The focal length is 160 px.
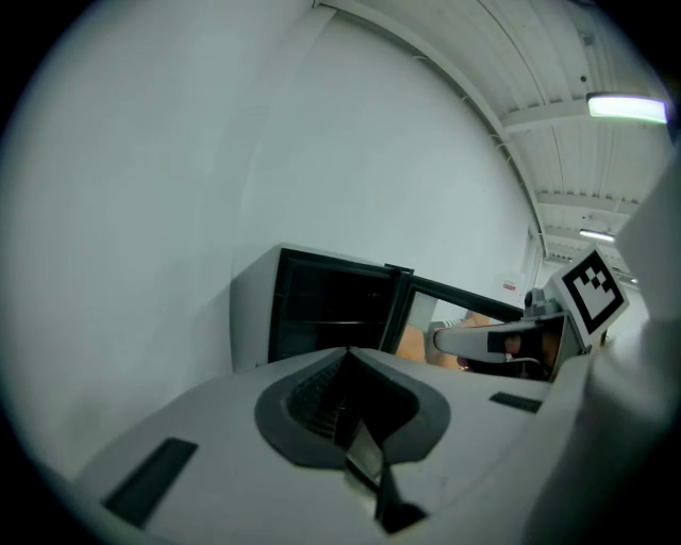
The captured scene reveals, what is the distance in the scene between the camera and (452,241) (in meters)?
1.085

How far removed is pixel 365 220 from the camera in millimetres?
785

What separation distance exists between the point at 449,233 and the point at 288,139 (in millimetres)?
1171

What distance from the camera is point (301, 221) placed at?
67.2 centimetres

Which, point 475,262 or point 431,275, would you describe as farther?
point 475,262

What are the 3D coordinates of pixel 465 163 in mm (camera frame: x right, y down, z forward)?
(1016, -888, 998)

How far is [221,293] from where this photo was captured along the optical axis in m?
0.554

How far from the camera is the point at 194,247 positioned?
0.476 meters

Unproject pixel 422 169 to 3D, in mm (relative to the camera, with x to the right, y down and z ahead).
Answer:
(498, -628, 851)

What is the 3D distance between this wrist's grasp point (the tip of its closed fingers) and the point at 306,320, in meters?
0.329

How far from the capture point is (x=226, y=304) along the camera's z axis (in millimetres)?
569

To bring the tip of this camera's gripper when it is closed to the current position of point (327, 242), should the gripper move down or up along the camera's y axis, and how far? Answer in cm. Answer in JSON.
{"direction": "up", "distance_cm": 18.3}

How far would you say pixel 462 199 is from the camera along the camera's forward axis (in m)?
1.048

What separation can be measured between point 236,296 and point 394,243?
845mm

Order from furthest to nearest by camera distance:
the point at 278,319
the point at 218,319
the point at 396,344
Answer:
the point at 218,319 > the point at 396,344 > the point at 278,319

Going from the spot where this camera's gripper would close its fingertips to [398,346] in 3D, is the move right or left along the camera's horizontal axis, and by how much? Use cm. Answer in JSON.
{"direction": "right", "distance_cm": 17.3}

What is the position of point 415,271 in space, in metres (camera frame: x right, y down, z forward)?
(0.472, 0.013, 1.000)

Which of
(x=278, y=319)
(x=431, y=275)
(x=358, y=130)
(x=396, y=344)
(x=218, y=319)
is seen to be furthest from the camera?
(x=431, y=275)

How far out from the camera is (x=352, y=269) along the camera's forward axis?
42.6cm

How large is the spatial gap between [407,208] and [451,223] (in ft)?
1.545

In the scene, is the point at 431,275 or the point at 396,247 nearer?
the point at 396,247

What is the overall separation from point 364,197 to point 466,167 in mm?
1081

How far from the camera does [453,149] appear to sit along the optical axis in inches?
36.31

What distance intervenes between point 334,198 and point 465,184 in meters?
1.153

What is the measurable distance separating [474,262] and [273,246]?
1.652 m

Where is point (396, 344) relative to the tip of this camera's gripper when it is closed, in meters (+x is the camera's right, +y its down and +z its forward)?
(0.163, 0.186, 0.367)

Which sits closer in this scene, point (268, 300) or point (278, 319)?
point (278, 319)
